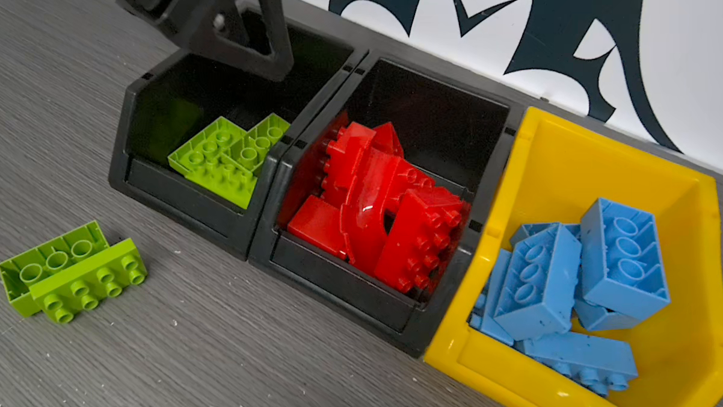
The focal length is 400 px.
To grasp the end black bin at (457,126), what opening width is needed?
A) 72 mm B) 118 mm C) 44 mm D) 193 mm
-> B) 118 mm
Edge to edge, how wide is the green brick at (96,279)?
-> 30 mm
Distance from the end black bin at (457,126) to the green brick at (96,279)?
A) 167 mm B) 275 mm
-> B) 275 mm
